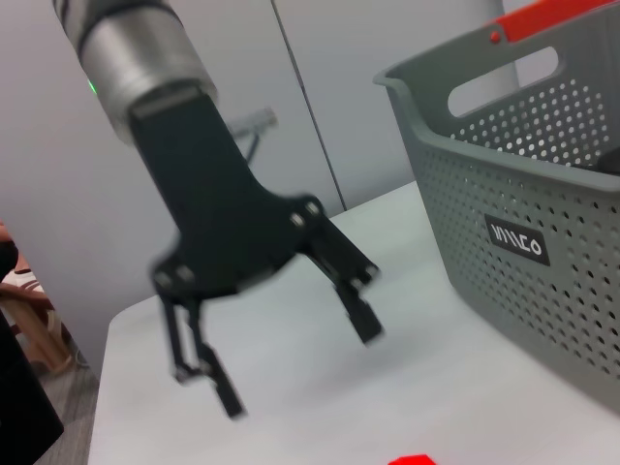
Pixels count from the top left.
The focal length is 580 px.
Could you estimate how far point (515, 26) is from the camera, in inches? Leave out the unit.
19.4

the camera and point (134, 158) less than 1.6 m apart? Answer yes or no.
Yes

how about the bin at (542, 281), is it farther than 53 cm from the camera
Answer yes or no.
No

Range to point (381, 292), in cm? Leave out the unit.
55.0

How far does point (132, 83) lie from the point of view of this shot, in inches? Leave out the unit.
13.0

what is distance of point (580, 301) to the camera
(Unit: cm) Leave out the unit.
31.6

